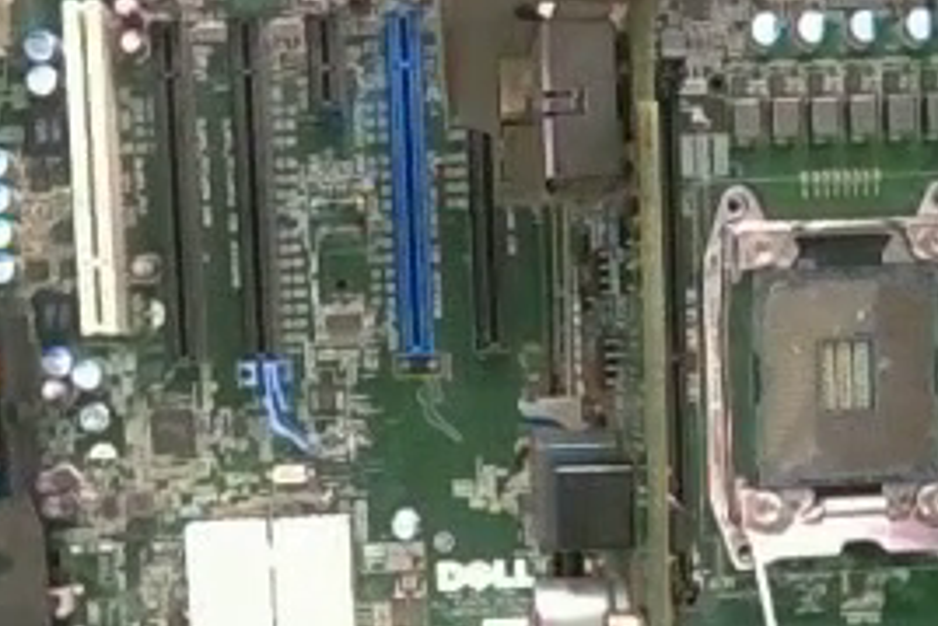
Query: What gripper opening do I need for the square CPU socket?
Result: 5.0 cm
